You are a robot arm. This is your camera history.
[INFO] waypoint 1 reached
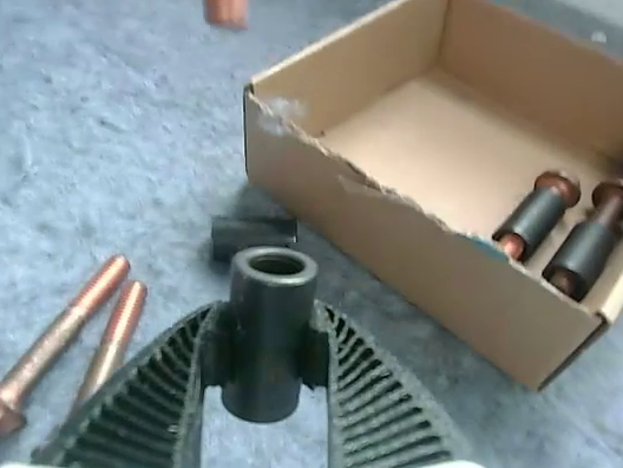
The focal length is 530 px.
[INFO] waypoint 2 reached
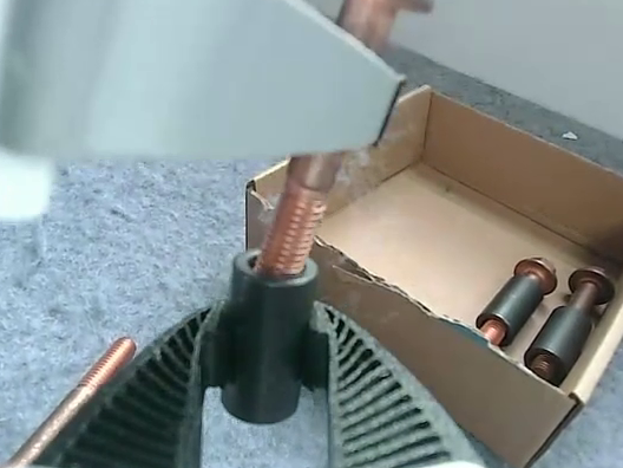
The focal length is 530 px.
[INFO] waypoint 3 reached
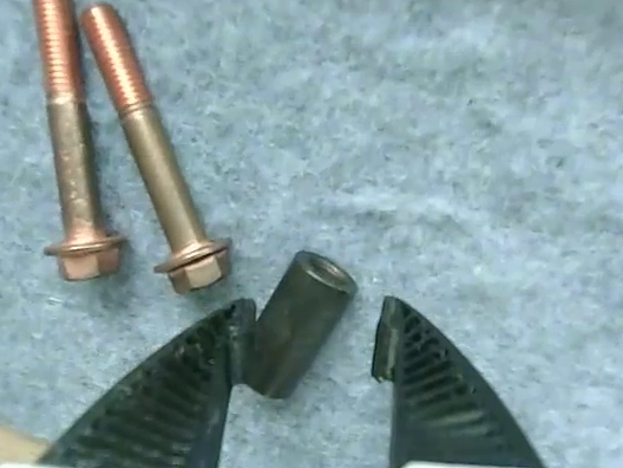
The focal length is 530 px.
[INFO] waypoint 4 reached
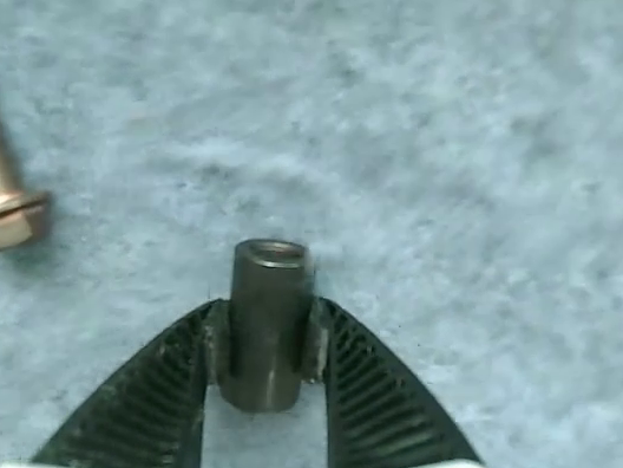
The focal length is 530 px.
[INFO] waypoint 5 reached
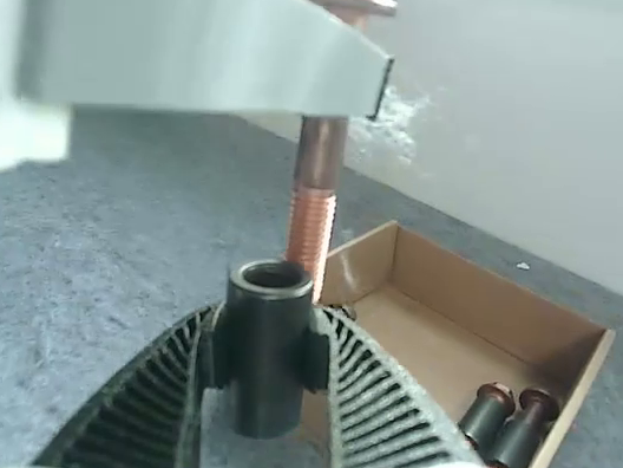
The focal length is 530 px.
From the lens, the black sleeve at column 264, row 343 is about 11 centimeters away.
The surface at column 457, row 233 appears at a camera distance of 50 centimeters.
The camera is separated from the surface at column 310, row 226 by 12 centimeters.
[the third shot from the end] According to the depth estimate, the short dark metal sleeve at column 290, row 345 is 13 centimeters from the camera.
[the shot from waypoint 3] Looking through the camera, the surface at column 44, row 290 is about 15 centimeters away.
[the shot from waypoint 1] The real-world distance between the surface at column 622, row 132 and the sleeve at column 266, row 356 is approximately 24 centimeters.
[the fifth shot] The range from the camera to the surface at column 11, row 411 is 26 centimeters.
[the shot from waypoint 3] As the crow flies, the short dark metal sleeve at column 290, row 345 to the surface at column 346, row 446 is 4 centimeters.
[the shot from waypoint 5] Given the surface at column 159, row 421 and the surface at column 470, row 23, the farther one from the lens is the surface at column 470, row 23.
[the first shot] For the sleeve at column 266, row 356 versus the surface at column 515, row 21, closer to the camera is the sleeve at column 266, row 356.
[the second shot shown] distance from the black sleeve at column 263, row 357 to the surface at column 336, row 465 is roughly 3 centimeters
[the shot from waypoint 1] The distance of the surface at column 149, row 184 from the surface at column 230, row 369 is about 15 centimeters.
